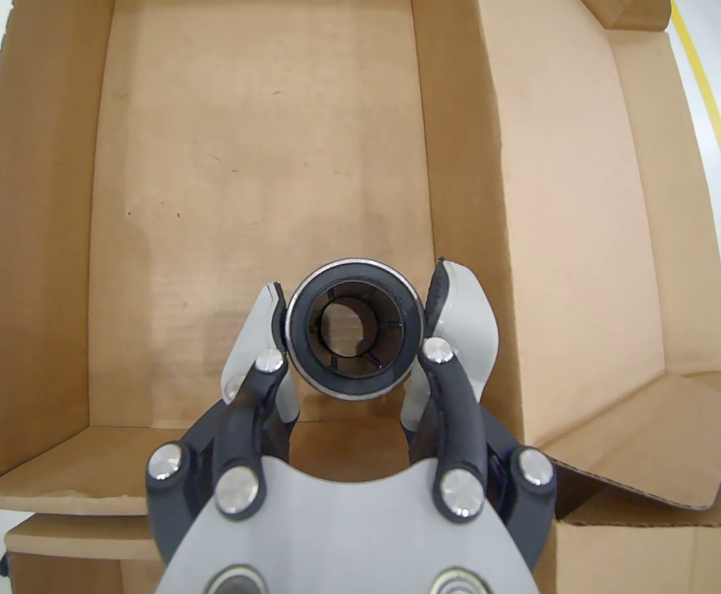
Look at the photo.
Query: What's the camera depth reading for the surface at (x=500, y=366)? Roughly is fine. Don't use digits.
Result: Thirteen centimetres
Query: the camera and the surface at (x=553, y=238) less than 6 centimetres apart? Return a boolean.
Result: False
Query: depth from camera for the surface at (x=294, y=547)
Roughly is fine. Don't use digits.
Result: Five centimetres
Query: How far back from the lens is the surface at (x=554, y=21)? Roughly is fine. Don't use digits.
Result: Seventeen centimetres
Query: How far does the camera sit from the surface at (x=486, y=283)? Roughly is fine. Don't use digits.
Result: Fourteen centimetres
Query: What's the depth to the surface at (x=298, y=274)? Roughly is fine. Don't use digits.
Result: Eighteen centimetres
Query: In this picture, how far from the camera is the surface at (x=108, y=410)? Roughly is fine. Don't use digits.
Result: Sixteen centimetres
